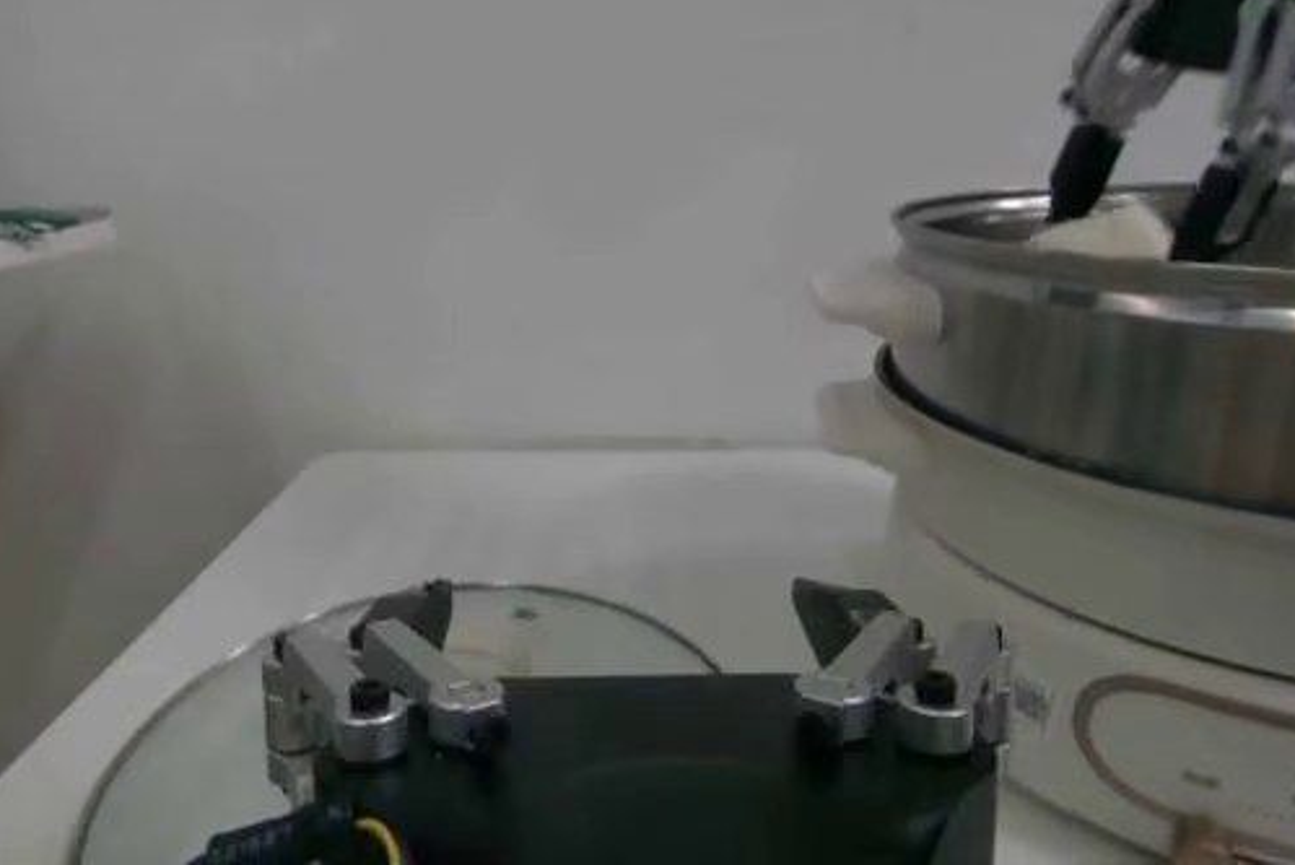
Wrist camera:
Would you mind estimating how wide the white handle at x=865, y=432 is? [inches] No need to be exact. Around 1 in
Depth estimate for the white handle at x=865, y=432, please. [inches] No need to be exact. Around 14 in
